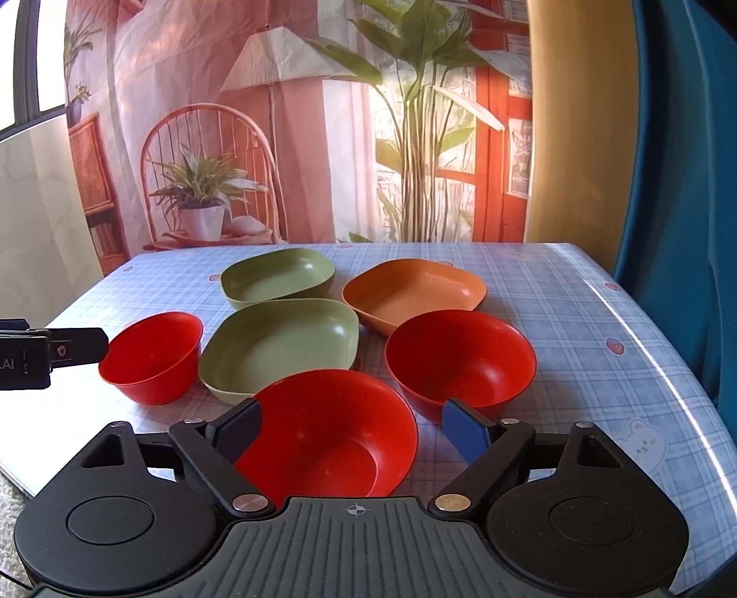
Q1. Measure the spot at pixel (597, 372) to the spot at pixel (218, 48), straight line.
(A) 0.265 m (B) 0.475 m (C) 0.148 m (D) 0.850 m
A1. (D) 0.850 m

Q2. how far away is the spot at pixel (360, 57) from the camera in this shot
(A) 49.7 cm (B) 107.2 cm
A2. (A) 49.7 cm

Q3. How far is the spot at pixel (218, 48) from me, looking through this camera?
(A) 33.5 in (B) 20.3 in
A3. (B) 20.3 in

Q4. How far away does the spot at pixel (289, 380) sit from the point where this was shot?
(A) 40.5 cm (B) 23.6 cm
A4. (B) 23.6 cm

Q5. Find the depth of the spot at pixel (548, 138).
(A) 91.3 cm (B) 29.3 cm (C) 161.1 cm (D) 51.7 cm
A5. (D) 51.7 cm

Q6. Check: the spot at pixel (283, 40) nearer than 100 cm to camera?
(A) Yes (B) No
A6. (A) Yes

